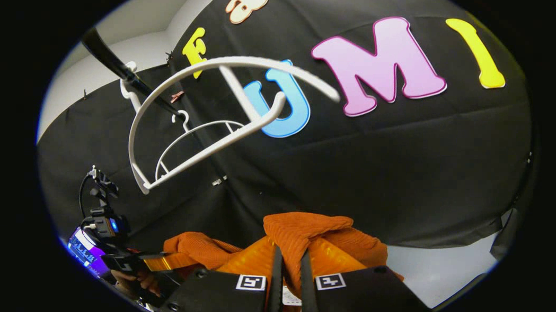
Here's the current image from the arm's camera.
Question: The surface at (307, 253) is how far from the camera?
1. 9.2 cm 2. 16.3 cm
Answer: 1.

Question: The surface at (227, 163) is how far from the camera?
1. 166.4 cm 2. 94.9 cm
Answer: 2.

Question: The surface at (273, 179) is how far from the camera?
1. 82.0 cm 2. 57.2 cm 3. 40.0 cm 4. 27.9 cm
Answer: 1.

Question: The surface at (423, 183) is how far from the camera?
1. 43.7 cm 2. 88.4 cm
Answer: 1.

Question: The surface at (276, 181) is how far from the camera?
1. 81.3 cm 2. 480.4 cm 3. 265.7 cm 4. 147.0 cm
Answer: 1.

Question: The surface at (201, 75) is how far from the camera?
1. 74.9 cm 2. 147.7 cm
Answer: 1.

